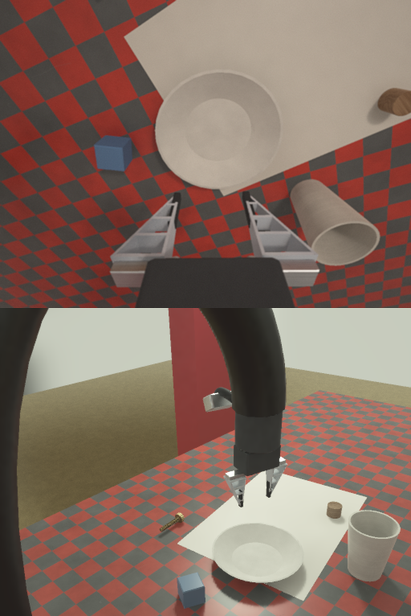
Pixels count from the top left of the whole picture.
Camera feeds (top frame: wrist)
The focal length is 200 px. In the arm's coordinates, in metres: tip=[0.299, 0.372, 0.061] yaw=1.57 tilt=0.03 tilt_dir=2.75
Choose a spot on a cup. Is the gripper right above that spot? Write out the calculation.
Cup: at (329, 215)
Where the gripper would land: (209, 135)
Gap right in the picture ≈ 0.132 m
Gap up in the picture ≈ -0.072 m
Picture right, in the arm's axes = (cos(yaw), sin(yaw)) = (cos(1.57), sin(1.57)) = (0.001, 1.000)
Picture up, in the arm's axes = (-sin(yaw), cos(yaw)) = (-1.000, 0.001)
Move = gap right × picture right + gap up × picture up = 0.132 × (0.001, 1.000) + (-0.072) × (-1.000, 0.001) = (0.072, 0.132) m
New position = tip + move = (0.299, 0.372) + (0.072, 0.132) = (0.371, 0.504) m
Distance to move = √(0.072² + 0.132²) = 0.150 m
Lined up (within 0.02 m)? 0.150 ≥ 0.02, so no
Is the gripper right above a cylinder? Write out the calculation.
Cylinder: at (396, 101)
Where the gripper would land: (209, 135)
Gap right in the picture ≈ 0.208 m
Gap up in the picture ≈ 0.040 m
Picture right, in the arm's axes = (cos(yaw), sin(yaw)) = (cos(1.57), sin(1.57)) = (0.001, 1.000)
Picture up, in the arm's axes = (-sin(yaw), cos(yaw)) = (-1.000, 0.001)
Move = gap right × picture right + gap up × picture up = 0.208 × (0.001, 1.000) + 0.040 × (-1.000, 0.001) = (-0.040, 0.208) m
New position = tip + move = (0.299, 0.372) + (-0.040, 0.208) = (0.259, 0.580) m
Distance to move = √((-0.040)² + 0.208²) = 0.212 m
Lined up (within 0.02 m)? 0.212 ≥ 0.02, so no
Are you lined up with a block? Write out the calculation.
Block: at (113, 153)
Where the gripper would land: (209, 135)
Gap right in the picture ≈ -0.114 m
Gap up in the picture ≈ -0.007 m
Picture right, in the arm's axes = (cos(yaw), sin(yaw)) = (cos(1.57), sin(1.57)) = (0.001, 1.000)
Picture up, in the arm's axes = (-sin(yaw), cos(yaw)) = (-1.000, 0.001)
Move = gap right × picture right + gap up × picture up = -0.114 × (0.001, 1.000) + (-0.007) × (-1.000, 0.001) = (0.007, -0.114) m
New position = tip + move = (0.299, 0.372) + (0.007, -0.114) = (0.306, 0.258) m
Distance to move = √(0.007² + (-0.114)²) = 0.114 m
Lined up (within 0.02 m)? 0.114 ≥ 0.02, so no
